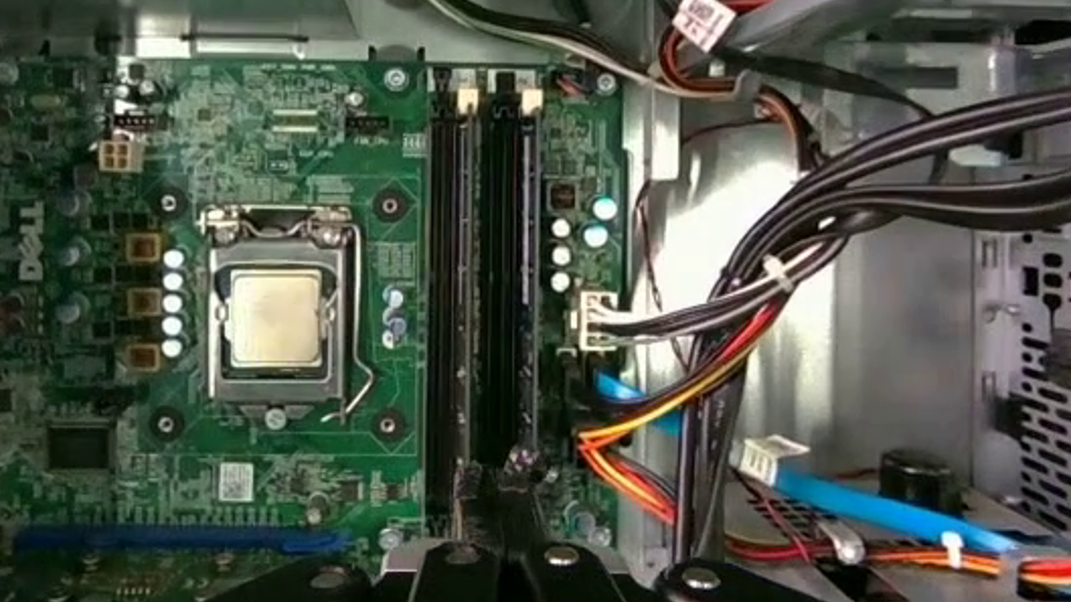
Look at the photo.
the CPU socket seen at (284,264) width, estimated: 5 centimeters.
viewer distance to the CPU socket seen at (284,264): 27 centimeters.
